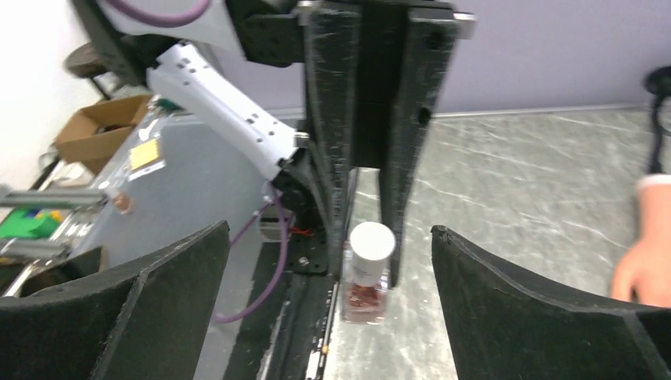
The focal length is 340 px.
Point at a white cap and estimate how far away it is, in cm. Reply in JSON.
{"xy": [371, 237], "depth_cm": 13.0}
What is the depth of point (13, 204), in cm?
72.7
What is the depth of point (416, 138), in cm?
15.9
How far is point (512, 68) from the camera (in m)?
0.616
